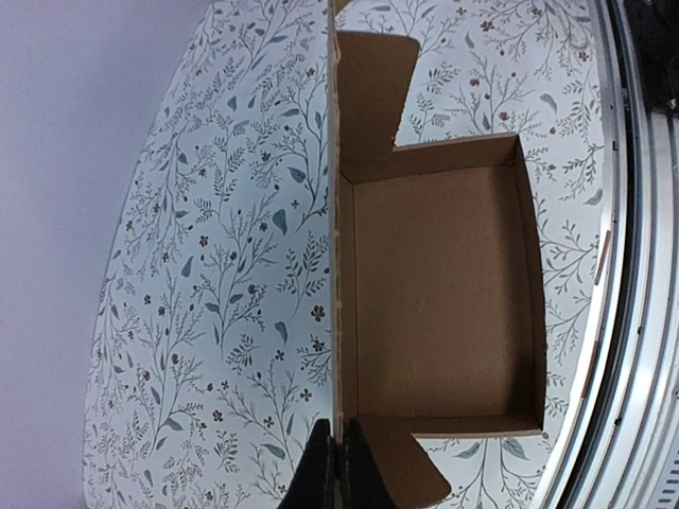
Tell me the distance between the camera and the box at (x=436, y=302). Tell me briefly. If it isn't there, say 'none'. 338 millimeters or so.
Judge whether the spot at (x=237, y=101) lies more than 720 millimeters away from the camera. No
